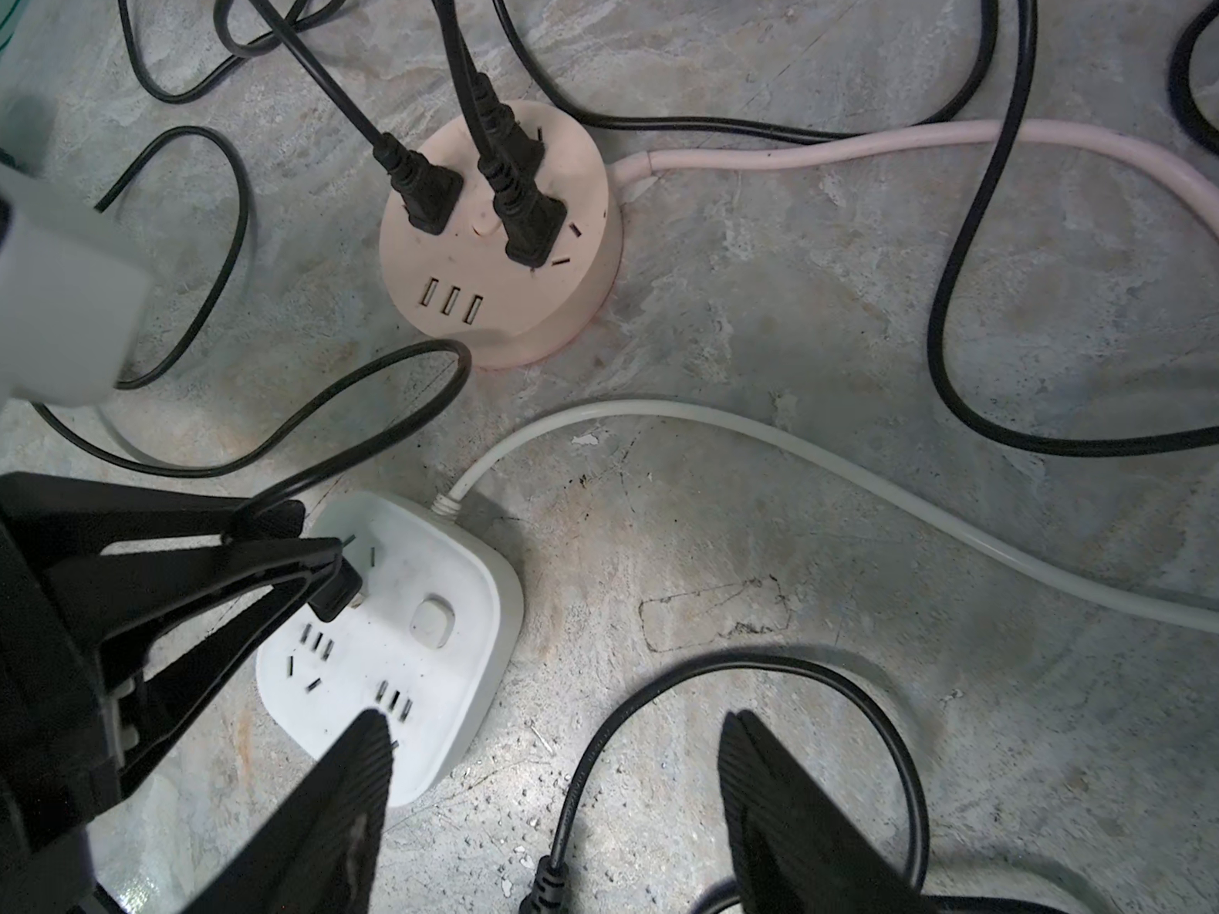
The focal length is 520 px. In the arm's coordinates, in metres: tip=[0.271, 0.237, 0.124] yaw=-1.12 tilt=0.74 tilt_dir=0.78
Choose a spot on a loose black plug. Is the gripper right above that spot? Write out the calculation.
Loose black plug: at (543, 881)
Spot straight below the gripper: (636, 652)
Gap right in the picture ≈ -0.033 m
Gap up in the picture ≈ -0.071 m
Picture right, in the arm's axes = (cos(yaw), sin(yaw)) = (cos(-1.12), sin(-1.12)) = (0.436, -0.900)
Picture up, in the arm's axes = (-sin(yaw), cos(yaw)) = (0.900, 0.436)
Move = gap right × picture right + gap up × picture up = -0.033 × (0.436, -0.900) + (-0.071) × (0.900, 0.436) = (-0.078, -0.001) m
Goal = tip + move = (0.271, 0.237) + (-0.078, -0.001) = (0.193, 0.236) m
Distance to move = √((-0.078)² + (-0.001)²) = 0.078 m
Lined up (within 0.02 m)? 0.078 ≥ 0.02, so no
